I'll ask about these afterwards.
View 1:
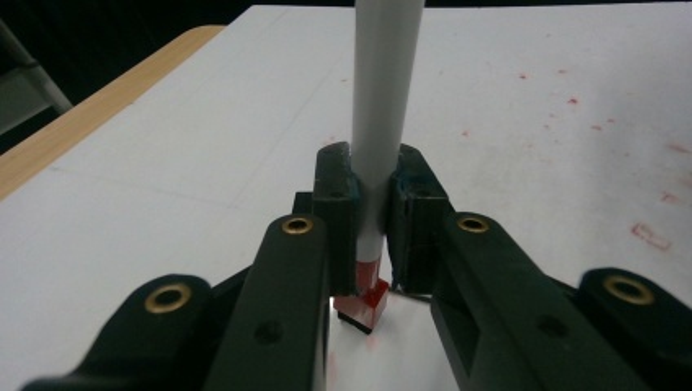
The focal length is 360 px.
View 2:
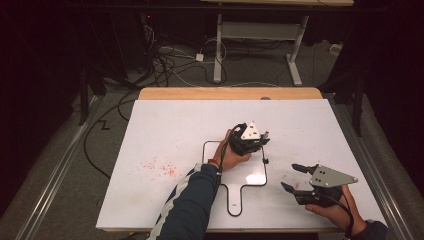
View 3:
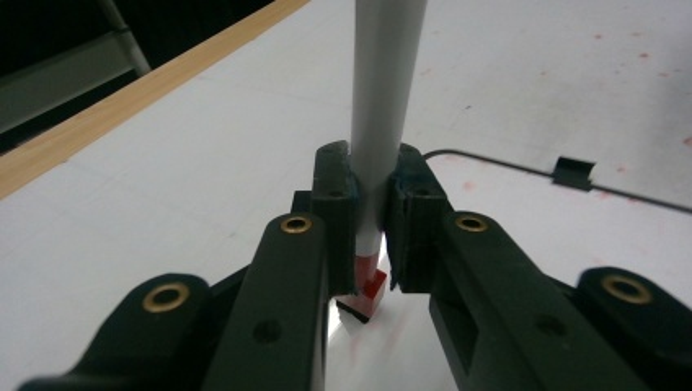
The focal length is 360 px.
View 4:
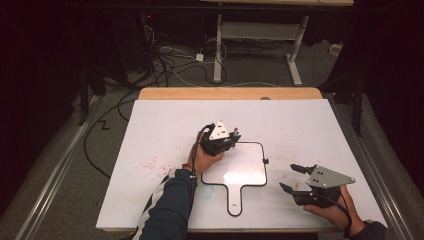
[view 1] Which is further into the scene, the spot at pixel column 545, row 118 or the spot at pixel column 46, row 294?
the spot at pixel column 545, row 118

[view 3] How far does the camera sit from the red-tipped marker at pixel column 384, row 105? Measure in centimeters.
around 7.4 centimeters

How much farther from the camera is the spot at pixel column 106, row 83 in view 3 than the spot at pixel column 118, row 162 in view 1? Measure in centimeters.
115.7 centimeters

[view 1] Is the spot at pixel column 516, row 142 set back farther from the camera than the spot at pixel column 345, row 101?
nope

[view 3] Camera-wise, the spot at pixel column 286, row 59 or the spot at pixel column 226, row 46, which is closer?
the spot at pixel column 286, row 59

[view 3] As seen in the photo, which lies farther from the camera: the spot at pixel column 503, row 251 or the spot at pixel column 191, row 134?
the spot at pixel column 191, row 134

